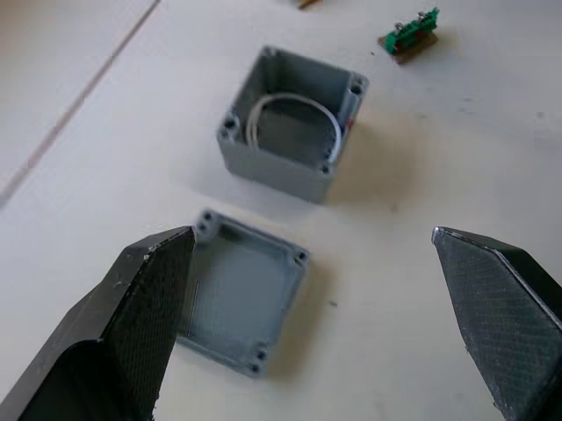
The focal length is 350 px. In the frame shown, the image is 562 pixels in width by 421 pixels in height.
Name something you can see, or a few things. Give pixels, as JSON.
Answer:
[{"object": "lid", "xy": [239, 302]}]

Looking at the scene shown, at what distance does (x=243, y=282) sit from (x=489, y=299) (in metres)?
0.144

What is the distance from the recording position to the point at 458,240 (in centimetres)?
8.9

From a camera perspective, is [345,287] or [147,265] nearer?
[147,265]

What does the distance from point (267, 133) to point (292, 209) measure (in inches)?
2.25

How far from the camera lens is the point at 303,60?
22.6 cm

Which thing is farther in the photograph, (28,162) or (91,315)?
(28,162)

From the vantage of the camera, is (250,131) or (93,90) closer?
(250,131)

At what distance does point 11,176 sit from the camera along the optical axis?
241 mm

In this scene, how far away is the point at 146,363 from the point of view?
6.9 centimetres

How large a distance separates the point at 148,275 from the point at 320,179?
5.70 inches

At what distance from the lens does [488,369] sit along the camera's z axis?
7.6 cm

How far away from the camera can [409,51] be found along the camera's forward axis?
281 millimetres

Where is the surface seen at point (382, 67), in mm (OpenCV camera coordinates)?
(81, -114, 275)

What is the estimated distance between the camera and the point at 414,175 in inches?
9.34

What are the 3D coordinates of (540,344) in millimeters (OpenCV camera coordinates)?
(46, 24, 61)

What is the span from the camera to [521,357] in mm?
66
